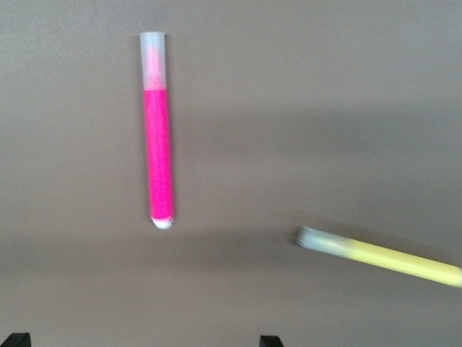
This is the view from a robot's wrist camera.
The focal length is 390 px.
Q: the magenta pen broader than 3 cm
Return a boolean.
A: False
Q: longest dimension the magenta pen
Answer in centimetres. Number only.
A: 13.5
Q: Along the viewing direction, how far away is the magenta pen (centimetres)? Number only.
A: 25.2
